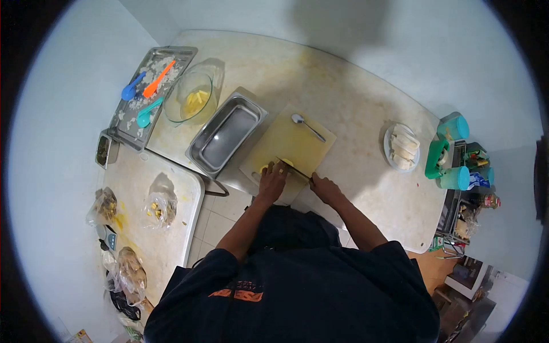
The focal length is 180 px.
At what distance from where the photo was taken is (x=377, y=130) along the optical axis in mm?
672

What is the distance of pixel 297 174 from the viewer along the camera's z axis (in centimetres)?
64.6

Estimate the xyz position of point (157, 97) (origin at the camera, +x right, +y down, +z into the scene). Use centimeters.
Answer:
(-64.4, -43.2, 70.1)

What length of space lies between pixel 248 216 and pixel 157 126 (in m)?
0.654

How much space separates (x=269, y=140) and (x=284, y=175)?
154 mm

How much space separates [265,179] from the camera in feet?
1.959

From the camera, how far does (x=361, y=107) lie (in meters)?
0.675

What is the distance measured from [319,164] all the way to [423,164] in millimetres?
575

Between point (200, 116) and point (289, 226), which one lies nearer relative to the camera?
point (289, 226)

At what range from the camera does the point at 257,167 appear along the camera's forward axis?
0.678m

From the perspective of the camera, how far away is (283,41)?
0.688m

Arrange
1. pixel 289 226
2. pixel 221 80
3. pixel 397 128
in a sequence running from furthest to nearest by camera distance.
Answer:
1. pixel 221 80
2. pixel 397 128
3. pixel 289 226

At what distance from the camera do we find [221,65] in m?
0.700

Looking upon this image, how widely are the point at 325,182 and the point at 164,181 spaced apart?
0.689 metres

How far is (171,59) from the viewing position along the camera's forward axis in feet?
2.219

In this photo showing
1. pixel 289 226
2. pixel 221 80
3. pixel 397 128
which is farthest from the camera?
pixel 221 80

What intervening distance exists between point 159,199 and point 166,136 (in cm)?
30.3

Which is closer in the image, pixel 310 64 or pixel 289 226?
pixel 289 226

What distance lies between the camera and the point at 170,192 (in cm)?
67.3

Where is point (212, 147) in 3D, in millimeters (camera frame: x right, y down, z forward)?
(-286, -139, 725)

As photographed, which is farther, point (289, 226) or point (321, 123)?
point (321, 123)

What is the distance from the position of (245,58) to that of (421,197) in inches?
43.14

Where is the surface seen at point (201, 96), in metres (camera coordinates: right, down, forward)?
(-0.338, -0.363, 0.660)
